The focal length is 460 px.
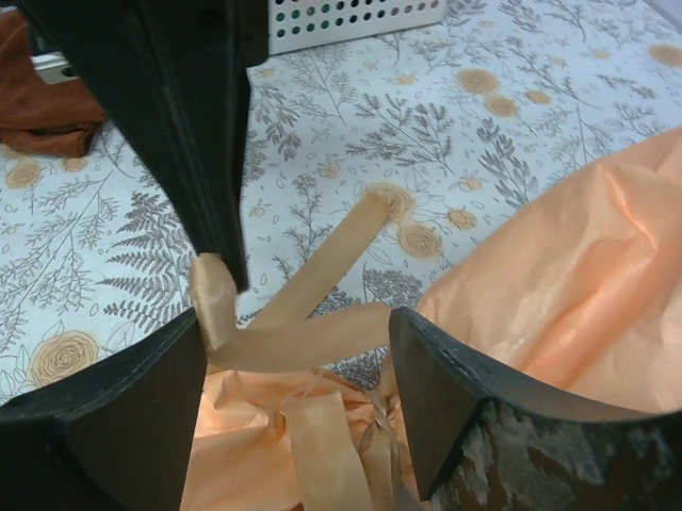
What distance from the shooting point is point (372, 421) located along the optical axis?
206 mm

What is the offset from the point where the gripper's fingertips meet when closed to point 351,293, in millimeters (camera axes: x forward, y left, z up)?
(149, -20, -4)

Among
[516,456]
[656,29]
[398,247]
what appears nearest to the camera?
[516,456]

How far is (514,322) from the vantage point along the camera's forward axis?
203 mm

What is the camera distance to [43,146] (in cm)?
34.6

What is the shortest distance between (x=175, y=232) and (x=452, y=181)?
210 millimetres

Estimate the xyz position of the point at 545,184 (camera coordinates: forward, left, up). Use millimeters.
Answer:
(364, -154, 54)

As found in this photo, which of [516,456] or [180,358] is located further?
[180,358]

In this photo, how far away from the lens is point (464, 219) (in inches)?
13.32

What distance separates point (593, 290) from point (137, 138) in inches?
7.71

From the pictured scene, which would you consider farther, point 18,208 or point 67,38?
point 18,208

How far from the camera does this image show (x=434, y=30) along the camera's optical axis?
491 millimetres

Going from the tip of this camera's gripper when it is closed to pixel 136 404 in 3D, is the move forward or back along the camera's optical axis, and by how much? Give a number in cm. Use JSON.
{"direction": "back", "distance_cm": 6.6}

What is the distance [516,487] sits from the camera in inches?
2.54

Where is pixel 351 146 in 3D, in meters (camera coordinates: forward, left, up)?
(0.379, -0.007, 0.089)

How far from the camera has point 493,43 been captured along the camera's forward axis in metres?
0.480

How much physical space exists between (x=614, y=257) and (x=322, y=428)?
0.480ft

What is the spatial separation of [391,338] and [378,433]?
0.069 m

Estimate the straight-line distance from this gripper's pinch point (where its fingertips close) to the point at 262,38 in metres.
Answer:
0.096

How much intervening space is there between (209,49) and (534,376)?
0.186 meters

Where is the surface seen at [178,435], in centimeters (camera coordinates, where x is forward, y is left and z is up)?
(10.9, 4.0, -4.4)

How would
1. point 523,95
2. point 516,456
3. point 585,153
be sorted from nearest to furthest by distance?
1. point 516,456
2. point 585,153
3. point 523,95

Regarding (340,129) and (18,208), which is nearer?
(18,208)

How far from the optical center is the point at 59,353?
0.259 m

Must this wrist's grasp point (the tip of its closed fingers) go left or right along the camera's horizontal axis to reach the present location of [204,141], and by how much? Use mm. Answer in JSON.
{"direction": "left", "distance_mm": 22}

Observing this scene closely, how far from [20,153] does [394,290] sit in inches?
12.59

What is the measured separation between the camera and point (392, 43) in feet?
1.553
